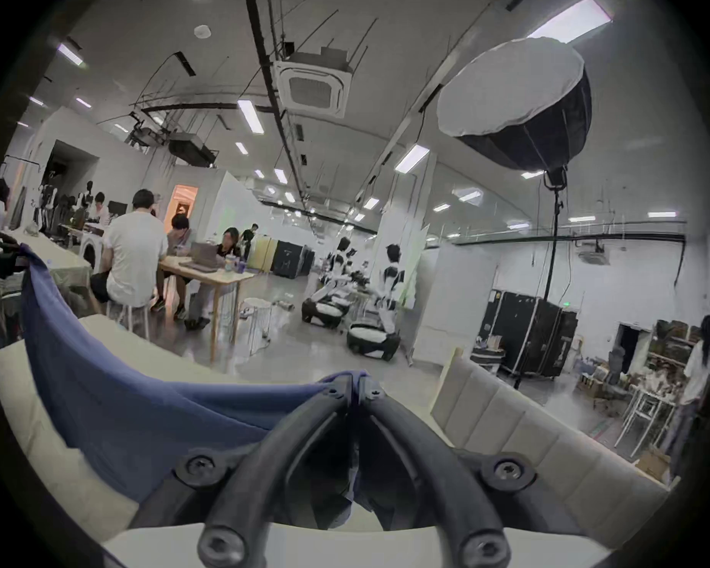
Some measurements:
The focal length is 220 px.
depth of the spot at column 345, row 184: 7.68 metres.
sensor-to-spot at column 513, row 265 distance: 5.99 metres.
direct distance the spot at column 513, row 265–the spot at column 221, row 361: 7.91 metres.
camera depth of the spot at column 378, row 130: 5.08 metres.
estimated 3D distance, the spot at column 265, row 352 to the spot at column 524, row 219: 9.01 metres.
